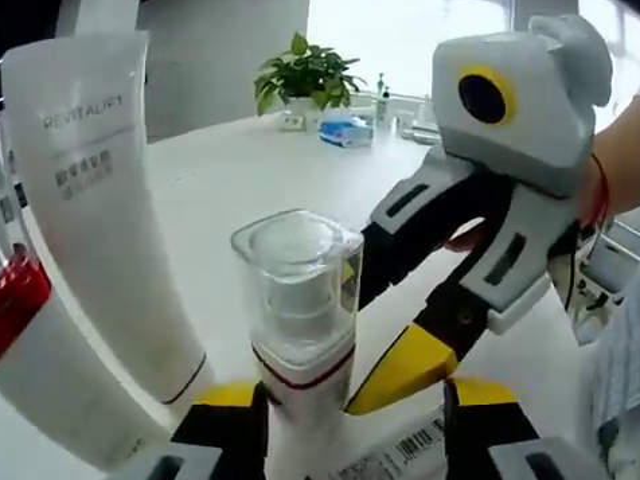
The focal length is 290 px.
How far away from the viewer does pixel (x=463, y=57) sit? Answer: 8.6 cm.
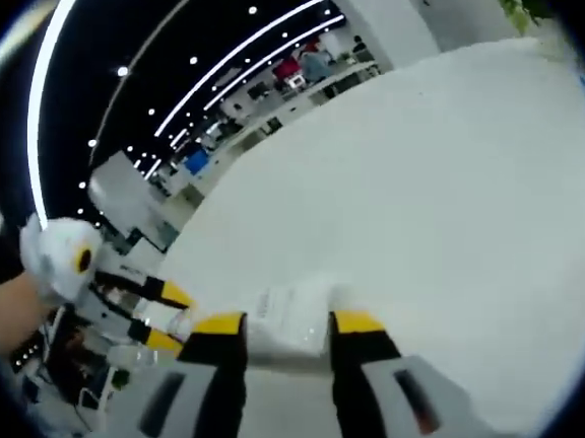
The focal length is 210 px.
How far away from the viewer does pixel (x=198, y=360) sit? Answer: 6.2 cm.
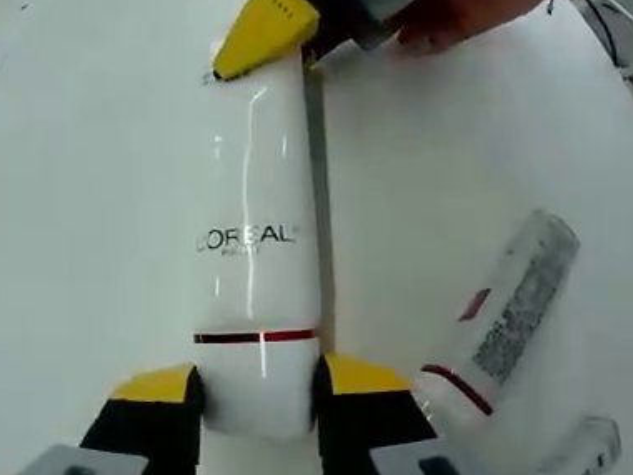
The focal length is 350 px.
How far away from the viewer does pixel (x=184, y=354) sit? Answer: 12.6 cm.
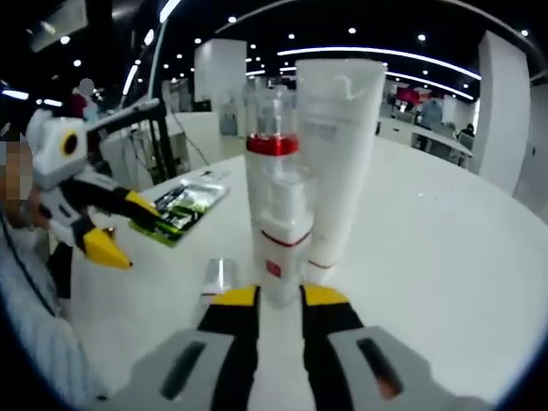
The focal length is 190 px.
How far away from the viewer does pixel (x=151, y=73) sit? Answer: 30.9 cm.
